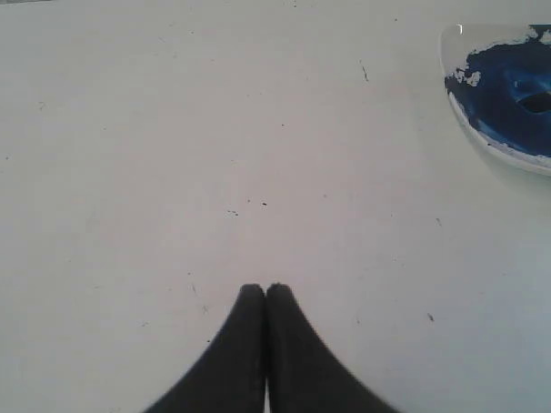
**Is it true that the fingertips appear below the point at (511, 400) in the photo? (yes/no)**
No.

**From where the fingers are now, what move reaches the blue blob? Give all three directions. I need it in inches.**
7.9 inches right / 0.5 inches up / 10.7 inches forward.

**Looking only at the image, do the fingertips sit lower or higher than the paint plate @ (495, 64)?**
Lower.

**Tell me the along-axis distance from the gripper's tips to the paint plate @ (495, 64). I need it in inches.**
Around 13.0 inches.

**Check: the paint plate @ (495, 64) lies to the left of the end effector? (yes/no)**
No.

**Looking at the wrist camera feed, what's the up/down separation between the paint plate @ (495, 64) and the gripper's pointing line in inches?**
1.6 inches up.

